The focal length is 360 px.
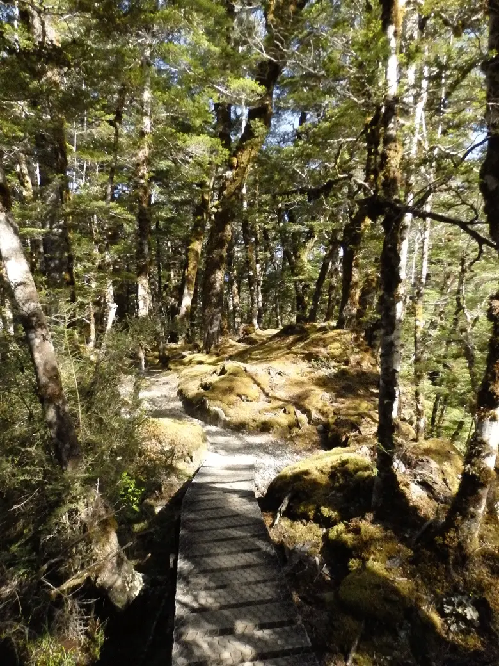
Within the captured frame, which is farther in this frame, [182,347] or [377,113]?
[182,347]

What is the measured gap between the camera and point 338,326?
14.0 m

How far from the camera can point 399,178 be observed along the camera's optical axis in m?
5.55

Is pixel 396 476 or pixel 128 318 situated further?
pixel 128 318

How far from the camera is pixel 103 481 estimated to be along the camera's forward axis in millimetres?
5492

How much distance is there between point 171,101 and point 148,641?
12399mm

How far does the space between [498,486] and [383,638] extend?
2.72 metres

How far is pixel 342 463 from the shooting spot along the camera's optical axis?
7.00 metres

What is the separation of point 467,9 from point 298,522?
30.2 ft

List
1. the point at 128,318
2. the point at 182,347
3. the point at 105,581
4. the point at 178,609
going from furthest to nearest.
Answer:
the point at 182,347, the point at 128,318, the point at 105,581, the point at 178,609

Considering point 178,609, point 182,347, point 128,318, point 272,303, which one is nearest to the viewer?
point 178,609

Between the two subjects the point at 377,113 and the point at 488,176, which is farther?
the point at 377,113

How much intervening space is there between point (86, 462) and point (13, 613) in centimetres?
201

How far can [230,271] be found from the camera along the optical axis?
75.6 ft

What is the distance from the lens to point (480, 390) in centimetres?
469

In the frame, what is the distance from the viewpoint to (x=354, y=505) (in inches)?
246

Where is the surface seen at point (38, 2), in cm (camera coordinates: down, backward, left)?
(-756, -813, 484)

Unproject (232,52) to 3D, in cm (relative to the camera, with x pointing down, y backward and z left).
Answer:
(-794, -1006, 48)

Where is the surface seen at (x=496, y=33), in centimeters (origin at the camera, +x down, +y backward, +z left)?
(-355, -422, -294)

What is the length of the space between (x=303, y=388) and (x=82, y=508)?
24.7 ft

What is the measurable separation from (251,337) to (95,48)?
12828mm

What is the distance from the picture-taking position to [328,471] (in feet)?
22.9

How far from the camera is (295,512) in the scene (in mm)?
6559
